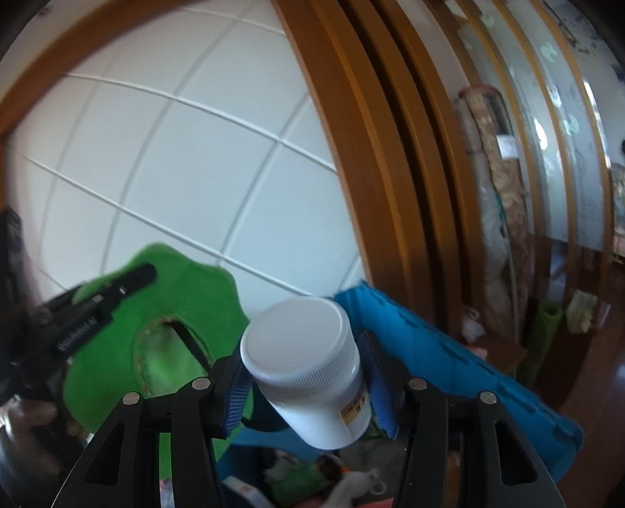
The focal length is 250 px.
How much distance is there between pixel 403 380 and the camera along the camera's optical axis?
0.255 feet

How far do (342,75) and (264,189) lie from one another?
0.45m

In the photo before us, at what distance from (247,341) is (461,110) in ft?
3.57

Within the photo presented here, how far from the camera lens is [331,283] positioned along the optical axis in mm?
861

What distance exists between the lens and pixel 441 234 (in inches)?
29.45

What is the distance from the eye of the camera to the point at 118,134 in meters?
0.60

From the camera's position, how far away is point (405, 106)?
64.3cm

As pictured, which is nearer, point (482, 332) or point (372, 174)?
point (372, 174)

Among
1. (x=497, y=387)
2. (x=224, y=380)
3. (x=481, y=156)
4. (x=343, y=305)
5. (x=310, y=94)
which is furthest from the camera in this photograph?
(x=481, y=156)

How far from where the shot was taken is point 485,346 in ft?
2.46

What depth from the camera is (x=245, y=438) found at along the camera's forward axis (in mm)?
295

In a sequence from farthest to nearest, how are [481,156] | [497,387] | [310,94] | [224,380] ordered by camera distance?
[481,156]
[310,94]
[497,387]
[224,380]

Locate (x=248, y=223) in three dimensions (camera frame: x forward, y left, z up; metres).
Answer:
(0.767, 0.203, 0.099)

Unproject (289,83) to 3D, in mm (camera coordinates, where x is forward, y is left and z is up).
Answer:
(703, 74, 586)

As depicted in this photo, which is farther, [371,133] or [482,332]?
[482,332]

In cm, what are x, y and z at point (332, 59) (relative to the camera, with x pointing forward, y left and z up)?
(60.9, -6.5, 62.2)

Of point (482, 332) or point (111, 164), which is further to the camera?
point (482, 332)

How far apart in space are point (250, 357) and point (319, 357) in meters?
0.03

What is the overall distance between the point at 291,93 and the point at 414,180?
49.8 cm

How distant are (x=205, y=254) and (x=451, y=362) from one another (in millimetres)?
734

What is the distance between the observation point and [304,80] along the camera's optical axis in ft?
2.33

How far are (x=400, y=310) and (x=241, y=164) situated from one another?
0.63 metres

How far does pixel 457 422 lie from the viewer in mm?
59
